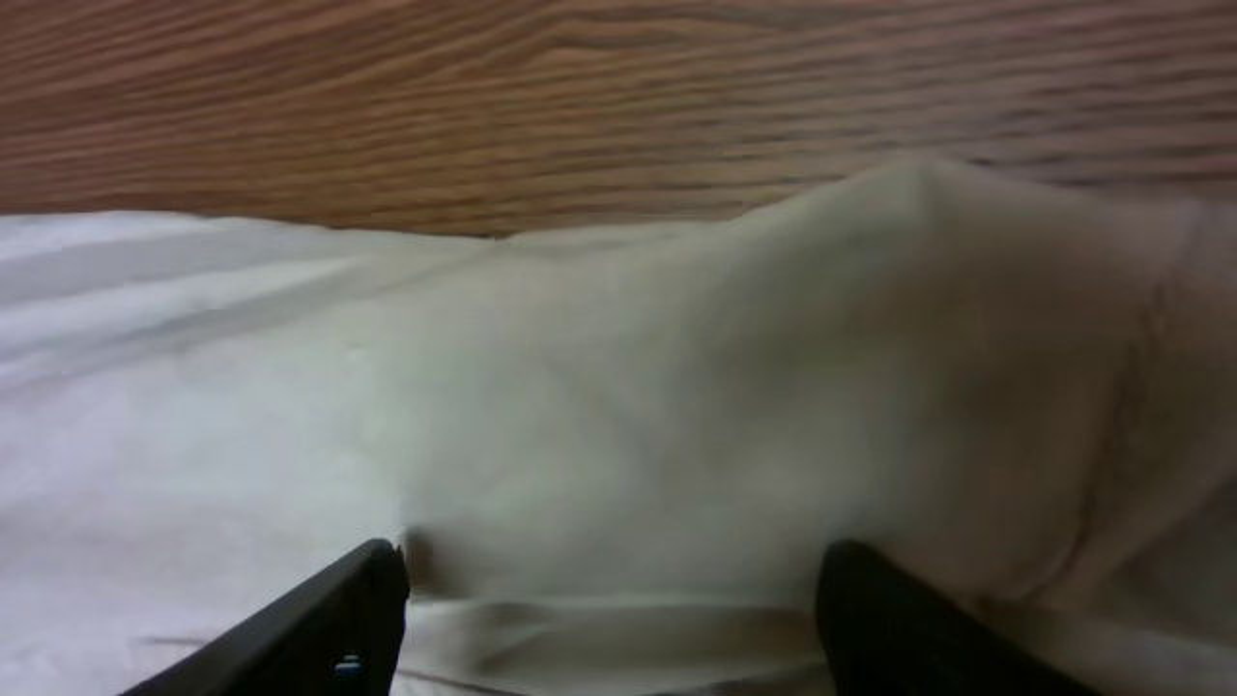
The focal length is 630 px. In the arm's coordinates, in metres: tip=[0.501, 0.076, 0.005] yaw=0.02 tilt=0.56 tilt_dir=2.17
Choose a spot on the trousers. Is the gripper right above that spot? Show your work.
Trousers: at (638, 405)
Going straight down, the gripper lands at: (639, 549)
Gap right in the picture ≈ 0.000 m
Gap up in the picture ≈ 0.025 m
Picture right, in the arm's axes = (cos(yaw), sin(yaw)) = (cos(0.02), sin(0.02)) = (1.000, 0.020)
Picture up, in the arm's axes = (-sin(yaw), cos(yaw)) = (-0.020, 1.000)
Move = gap right · picture right + gap up · picture up = 0.000 · (1.000, 0.020) + 0.025 · (-0.020, 1.000) = (-0.001, 0.025) m
Target = tip + move = (0.501, 0.076) + (-0.001, 0.025) = (0.500, 0.101) m
Length of the move = √((-0.001)² + 0.025²) = 0.025 m
Lined up (within 0.02 m)? 0.025 ≥ 0.02, so no
